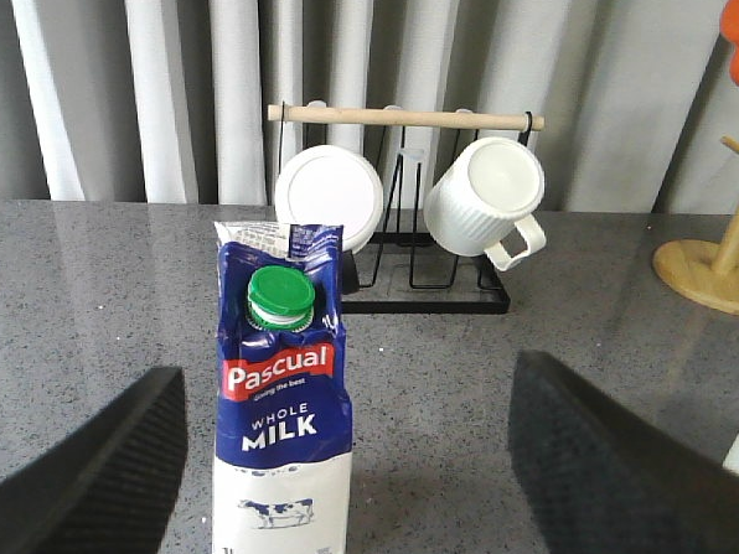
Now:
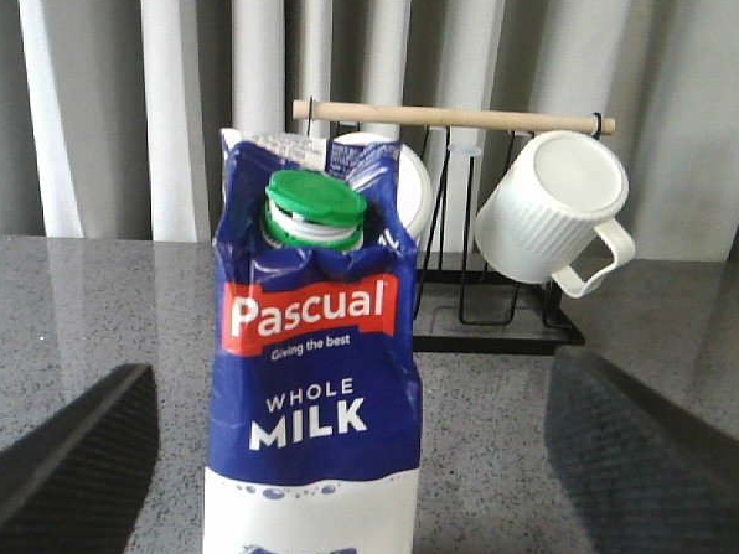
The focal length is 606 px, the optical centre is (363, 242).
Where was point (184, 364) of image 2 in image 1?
[185, 330]
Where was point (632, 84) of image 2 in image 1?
[577, 57]
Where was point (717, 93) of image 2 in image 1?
[649, 70]
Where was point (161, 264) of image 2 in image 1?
[157, 229]
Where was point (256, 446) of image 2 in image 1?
[246, 449]
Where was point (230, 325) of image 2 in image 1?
[227, 384]
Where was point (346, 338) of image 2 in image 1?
[302, 380]
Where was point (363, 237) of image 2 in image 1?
[313, 313]
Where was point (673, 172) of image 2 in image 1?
[608, 138]
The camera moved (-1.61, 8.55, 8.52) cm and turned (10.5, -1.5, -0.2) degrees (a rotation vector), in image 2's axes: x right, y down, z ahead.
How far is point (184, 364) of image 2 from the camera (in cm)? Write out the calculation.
In image 1: (185, 330)
Lens distortion: small
With the camera's turn undone = (185, 330) rotated by (-10.5, 1.5, 0.2) degrees = (194, 446)
Shift in y = 446 - 364 = 82 px
Pixels from centre = 446 - 242 = 204 px
Depth = (focal length × move down - pixels from centre × move ahead) / shift = (606 × 8.55 - 204 × 8.52) / 82 = (5181.3 - 1738.08) / 82 = 3443.22 / 82 = 42.0 cm
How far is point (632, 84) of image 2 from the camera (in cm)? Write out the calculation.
In image 1: (577, 57)
Lens distortion: small
With the camera's turn undone = (577, 57) rotated by (-10.5, 1.5, 0.2) degrees = (587, 173)
Shift in y = 173 - 84 = 89 px
Pixels from centre = 173 - 242 = -69 px
Depth = (focal length × move down - pixels from centre × move ahead) / shift = (606 × 8.55 - (-69) × 8.52) / 89 = (5181.3 - (-587.88)) / 89 = 5769.18 / 89 = 64.8 cm
